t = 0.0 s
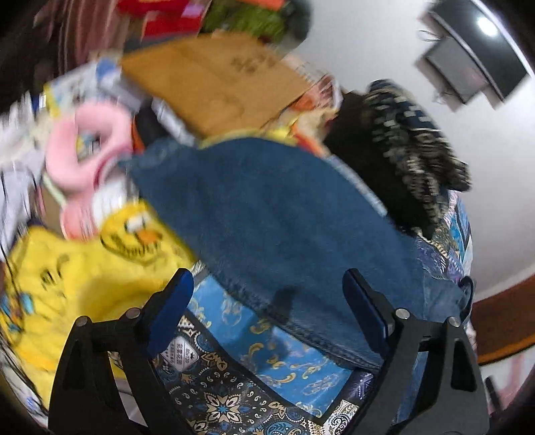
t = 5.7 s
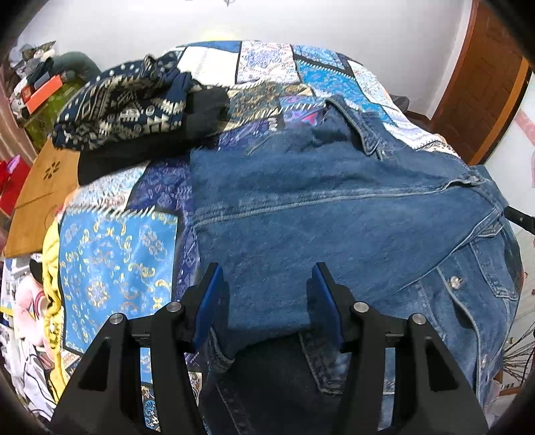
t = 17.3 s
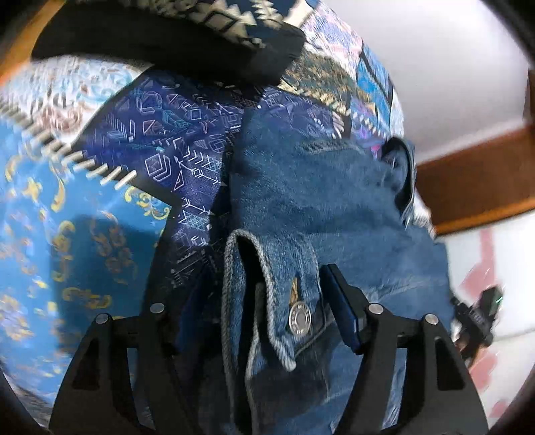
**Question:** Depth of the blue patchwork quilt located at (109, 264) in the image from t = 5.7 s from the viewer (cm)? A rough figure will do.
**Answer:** 17cm

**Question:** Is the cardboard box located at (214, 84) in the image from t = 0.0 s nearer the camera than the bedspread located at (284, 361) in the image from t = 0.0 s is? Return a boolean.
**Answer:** false

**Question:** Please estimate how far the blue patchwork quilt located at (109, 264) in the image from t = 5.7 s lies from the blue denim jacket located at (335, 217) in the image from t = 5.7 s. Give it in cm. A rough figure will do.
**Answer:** 24cm

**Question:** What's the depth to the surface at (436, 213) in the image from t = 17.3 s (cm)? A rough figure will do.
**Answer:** 146cm

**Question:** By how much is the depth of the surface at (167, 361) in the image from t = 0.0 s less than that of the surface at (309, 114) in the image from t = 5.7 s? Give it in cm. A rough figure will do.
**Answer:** 17cm

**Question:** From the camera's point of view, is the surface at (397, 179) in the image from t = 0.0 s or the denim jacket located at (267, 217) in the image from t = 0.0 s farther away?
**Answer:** the surface at (397, 179) in the image from t = 0.0 s

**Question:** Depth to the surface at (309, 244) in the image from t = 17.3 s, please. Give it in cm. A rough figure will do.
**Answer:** 10cm

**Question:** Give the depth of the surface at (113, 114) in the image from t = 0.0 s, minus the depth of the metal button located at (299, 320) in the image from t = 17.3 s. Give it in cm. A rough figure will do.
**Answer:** 17cm

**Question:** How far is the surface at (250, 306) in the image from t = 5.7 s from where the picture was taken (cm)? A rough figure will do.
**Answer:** 14cm

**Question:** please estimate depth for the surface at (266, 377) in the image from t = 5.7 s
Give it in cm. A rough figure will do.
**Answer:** 10cm

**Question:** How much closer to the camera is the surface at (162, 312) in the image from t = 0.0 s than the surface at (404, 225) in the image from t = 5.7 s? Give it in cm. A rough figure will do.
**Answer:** 11cm

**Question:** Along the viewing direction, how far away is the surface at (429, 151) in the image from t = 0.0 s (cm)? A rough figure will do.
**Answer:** 20cm

